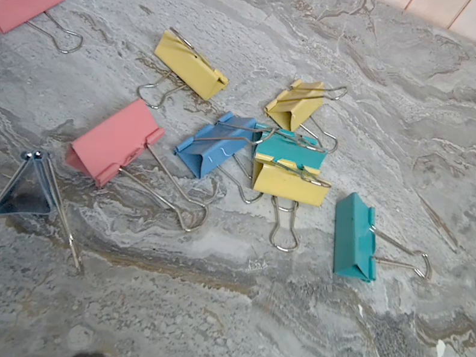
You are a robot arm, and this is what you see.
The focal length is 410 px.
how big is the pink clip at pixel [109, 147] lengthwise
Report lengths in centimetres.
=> About 5.0 cm.
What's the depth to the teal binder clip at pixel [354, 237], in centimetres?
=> About 25.8 cm.
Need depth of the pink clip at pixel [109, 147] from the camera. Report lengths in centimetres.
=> About 22.3 cm.
